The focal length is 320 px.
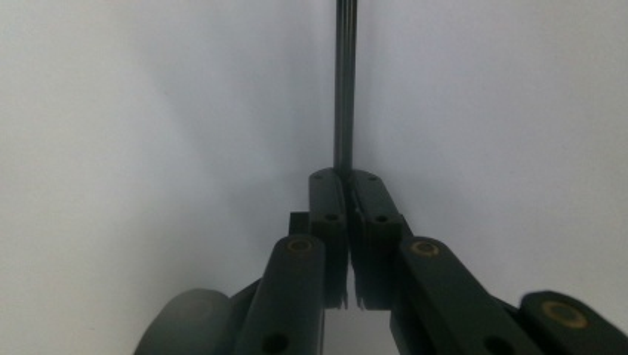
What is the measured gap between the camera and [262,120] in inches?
4.28

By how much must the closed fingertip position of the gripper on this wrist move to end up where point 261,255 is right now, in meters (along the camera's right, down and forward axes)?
(-0.028, 0.022, 0.006)

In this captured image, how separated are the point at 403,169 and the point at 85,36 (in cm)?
11.8

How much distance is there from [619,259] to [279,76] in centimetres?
12.7

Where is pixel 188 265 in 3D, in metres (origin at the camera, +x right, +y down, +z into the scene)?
(-0.048, 0.034, 0.123)

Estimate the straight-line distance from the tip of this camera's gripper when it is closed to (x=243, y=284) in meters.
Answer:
0.050

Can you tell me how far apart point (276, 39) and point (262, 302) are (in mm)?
82

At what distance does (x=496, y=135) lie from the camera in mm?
102

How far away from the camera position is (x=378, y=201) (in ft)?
0.253

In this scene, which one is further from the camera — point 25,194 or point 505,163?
point 25,194

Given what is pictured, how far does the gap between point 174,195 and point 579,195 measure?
0.137 metres

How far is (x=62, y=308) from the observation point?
134 millimetres

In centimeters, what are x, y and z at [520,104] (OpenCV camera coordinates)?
(6.4, -2.2, 9.9)

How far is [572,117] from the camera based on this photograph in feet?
0.322

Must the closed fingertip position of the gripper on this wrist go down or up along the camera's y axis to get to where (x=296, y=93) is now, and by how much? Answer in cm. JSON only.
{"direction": "up", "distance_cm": 3.4}

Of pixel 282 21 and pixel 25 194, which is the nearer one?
pixel 282 21

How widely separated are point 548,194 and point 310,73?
8.7 centimetres

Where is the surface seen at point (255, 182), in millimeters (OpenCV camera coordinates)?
(-20, 2, 113)

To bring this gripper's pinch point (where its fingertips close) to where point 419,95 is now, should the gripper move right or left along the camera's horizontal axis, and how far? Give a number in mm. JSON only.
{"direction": "right", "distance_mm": 25}

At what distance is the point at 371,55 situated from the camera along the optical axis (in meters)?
0.101

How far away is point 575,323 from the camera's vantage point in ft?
0.167

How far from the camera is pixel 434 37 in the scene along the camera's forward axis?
0.098 metres

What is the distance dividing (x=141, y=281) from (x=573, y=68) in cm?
16.7

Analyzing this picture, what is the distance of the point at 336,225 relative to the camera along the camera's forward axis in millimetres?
72
